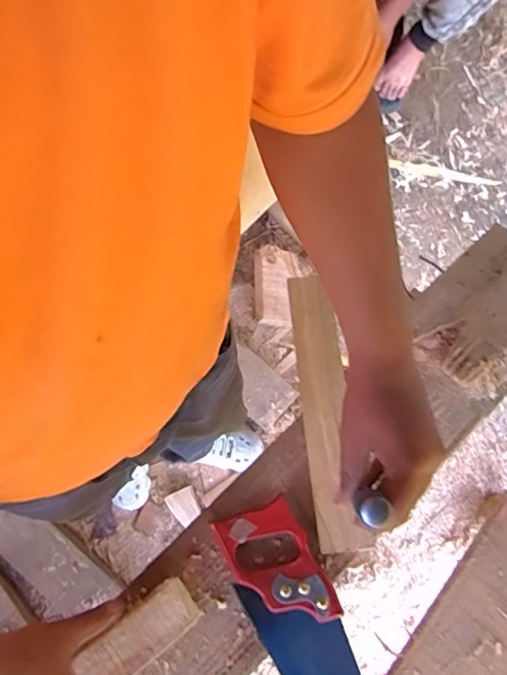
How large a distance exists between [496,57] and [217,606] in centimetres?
175.3

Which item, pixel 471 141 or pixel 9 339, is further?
pixel 471 141

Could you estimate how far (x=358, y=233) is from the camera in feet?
1.21

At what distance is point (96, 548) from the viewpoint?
1.21 m

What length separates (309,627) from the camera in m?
0.53

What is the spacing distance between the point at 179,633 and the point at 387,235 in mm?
436

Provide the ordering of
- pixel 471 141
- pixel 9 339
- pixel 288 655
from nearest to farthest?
pixel 9 339 < pixel 288 655 < pixel 471 141

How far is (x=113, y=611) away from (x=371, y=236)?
16.45 inches

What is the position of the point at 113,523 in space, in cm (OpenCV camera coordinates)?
(-34.6, 46.3, 124.8)

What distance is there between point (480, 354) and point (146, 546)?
3.155 ft

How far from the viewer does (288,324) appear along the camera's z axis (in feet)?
4.33

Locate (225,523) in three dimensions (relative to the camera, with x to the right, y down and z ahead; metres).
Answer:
(-0.031, 0.207, 0.559)

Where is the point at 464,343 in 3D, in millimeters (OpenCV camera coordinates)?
(254, 7, 607)

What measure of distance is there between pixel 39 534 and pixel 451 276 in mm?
1057

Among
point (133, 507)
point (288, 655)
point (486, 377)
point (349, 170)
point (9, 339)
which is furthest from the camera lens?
point (133, 507)

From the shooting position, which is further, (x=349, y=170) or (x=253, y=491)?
(x=253, y=491)

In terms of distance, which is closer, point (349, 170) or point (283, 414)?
point (349, 170)

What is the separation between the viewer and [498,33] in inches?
62.20

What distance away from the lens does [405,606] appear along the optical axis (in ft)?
4.26

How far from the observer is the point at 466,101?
1.57 metres

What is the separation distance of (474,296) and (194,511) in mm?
884

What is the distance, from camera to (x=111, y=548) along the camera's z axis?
1220mm

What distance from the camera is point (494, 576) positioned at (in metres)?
0.55
